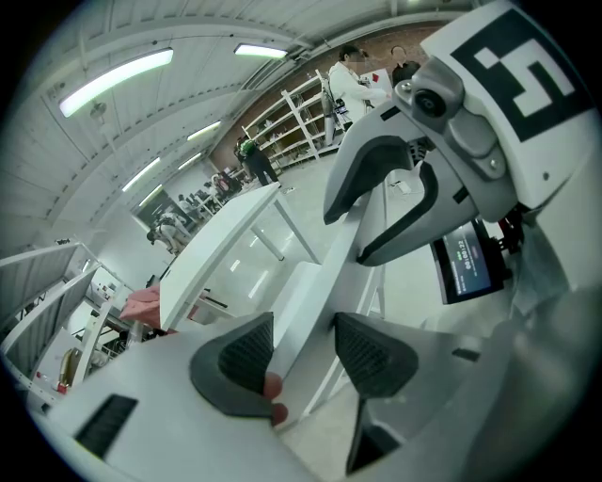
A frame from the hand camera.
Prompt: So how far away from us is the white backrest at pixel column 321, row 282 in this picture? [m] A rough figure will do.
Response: 0.1m

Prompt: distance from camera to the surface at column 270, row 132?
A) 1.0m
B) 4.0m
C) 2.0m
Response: B

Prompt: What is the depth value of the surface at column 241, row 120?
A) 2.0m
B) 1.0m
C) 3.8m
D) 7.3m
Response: C

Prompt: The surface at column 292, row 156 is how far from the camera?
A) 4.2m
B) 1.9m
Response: A

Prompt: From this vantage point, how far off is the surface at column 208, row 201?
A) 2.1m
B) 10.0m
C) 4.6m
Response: C

